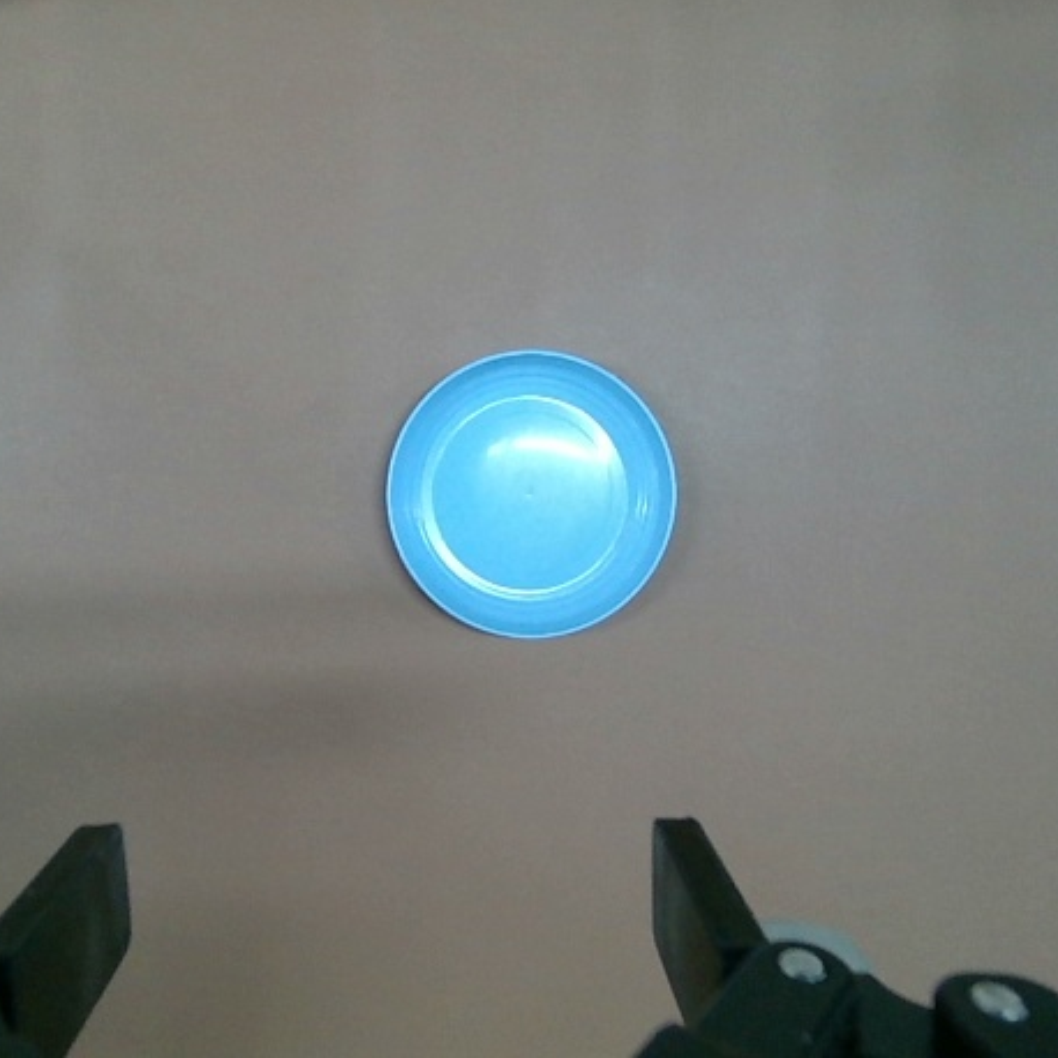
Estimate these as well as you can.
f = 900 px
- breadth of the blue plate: 19.8 centimeters
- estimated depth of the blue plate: 63.1 centimeters
